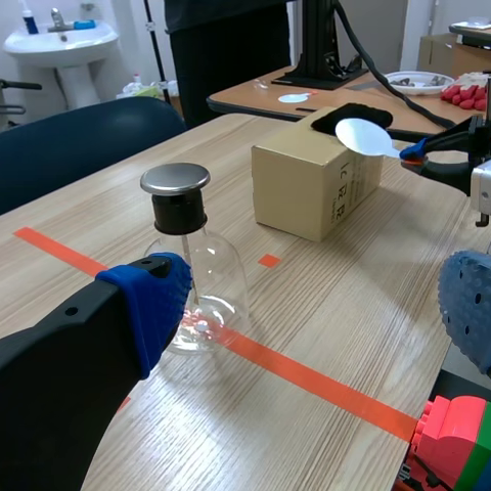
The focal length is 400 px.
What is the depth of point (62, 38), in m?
2.232
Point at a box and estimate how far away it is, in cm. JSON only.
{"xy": [311, 181], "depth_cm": 44.0}
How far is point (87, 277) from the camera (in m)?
0.443
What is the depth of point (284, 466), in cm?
27.1
